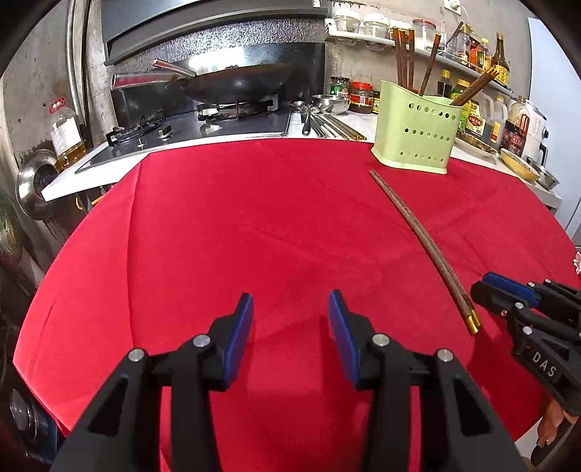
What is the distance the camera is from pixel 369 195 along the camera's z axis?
25.4 cm

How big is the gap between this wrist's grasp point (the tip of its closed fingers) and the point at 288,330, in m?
0.03

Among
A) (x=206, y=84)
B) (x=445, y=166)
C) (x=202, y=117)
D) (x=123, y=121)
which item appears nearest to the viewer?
(x=445, y=166)

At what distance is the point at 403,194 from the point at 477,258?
12.6 centimetres

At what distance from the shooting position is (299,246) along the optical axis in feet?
0.64

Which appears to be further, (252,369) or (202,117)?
(202,117)

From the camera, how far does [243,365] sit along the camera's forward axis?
0.407 ft

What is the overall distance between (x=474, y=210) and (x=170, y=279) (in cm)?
38.5

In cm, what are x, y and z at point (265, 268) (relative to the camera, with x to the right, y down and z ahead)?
(-1.9, 1.9, 18.0)

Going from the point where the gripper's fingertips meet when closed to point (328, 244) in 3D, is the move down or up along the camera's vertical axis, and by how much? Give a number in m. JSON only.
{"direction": "up", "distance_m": 0.035}

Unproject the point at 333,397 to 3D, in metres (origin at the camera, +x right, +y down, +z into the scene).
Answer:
(0.025, 0.090, 0.108)

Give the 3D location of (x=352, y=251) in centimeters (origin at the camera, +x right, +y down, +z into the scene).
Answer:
(5.4, 0.6, 19.2)

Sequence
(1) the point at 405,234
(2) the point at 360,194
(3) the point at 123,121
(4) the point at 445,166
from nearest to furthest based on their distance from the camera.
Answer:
(1) the point at 405,234, (2) the point at 360,194, (4) the point at 445,166, (3) the point at 123,121

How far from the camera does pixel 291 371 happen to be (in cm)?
12.2

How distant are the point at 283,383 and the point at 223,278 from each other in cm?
9.4

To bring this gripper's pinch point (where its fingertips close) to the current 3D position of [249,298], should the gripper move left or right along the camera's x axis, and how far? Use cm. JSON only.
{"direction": "left", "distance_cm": 2.1}

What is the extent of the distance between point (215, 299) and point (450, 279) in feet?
0.65

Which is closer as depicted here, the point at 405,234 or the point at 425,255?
the point at 425,255

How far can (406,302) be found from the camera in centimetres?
15.2

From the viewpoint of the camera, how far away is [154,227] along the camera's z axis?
0.22 meters

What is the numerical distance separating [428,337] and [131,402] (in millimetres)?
173

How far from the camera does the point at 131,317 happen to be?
5.62 inches

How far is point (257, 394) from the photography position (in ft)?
0.36

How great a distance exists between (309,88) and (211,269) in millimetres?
765

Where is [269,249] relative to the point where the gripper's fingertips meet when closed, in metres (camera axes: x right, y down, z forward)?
(-0.018, -0.031, 0.064)

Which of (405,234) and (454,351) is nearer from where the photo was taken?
(454,351)

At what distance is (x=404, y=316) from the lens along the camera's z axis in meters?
0.14
